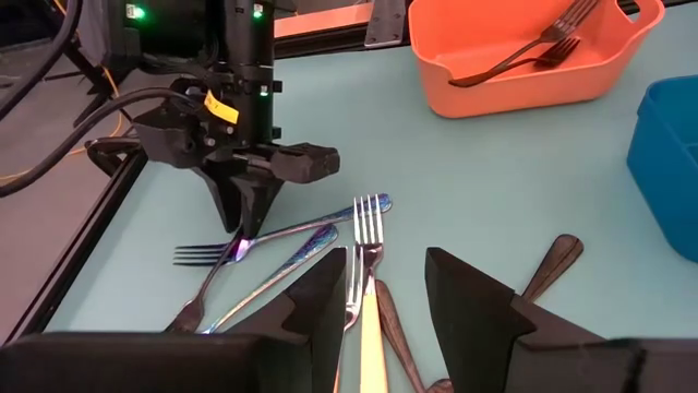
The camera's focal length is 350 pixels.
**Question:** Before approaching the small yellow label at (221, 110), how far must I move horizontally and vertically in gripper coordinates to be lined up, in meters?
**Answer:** left by 0.106 meters, up by 0.029 meters

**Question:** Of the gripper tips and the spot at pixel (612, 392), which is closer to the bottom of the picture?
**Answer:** the spot at pixel (612, 392)

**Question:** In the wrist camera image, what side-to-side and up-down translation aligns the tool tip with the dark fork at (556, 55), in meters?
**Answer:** right by 0.216 meters, up by 0.074 meters

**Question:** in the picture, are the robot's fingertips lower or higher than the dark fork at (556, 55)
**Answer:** lower

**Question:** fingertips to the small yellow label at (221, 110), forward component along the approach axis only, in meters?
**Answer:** 0.166 meters

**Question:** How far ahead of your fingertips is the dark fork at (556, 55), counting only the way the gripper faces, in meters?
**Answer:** 0.324 meters

